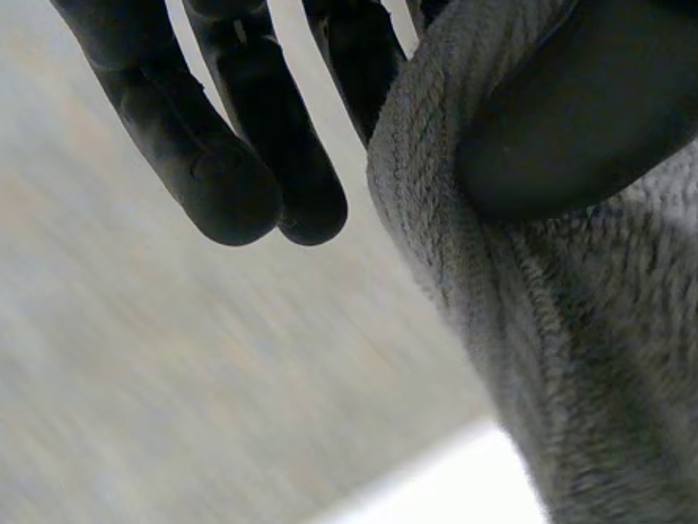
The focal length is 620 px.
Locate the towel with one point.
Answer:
[648, 386]

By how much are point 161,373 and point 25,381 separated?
114 mm

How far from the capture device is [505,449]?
22.60 inches

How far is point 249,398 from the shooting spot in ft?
2.03

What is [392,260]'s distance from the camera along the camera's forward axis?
63.5cm

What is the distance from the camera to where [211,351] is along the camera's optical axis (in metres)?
0.61

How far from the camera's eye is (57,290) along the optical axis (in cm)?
58.4

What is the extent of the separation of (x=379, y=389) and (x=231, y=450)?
15.6 cm

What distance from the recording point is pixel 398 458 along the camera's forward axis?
0.65 metres

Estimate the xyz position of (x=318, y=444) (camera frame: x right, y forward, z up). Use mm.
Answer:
(-30, 633, -184)

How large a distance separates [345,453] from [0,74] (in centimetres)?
47.4

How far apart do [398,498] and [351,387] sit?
11.6 centimetres

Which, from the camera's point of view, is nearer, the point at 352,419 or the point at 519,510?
the point at 519,510

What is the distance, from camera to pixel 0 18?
1.841ft

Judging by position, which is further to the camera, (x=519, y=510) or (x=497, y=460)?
(x=497, y=460)

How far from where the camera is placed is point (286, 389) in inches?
24.59

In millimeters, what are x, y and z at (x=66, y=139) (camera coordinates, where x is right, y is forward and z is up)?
(-252, 577, 111)
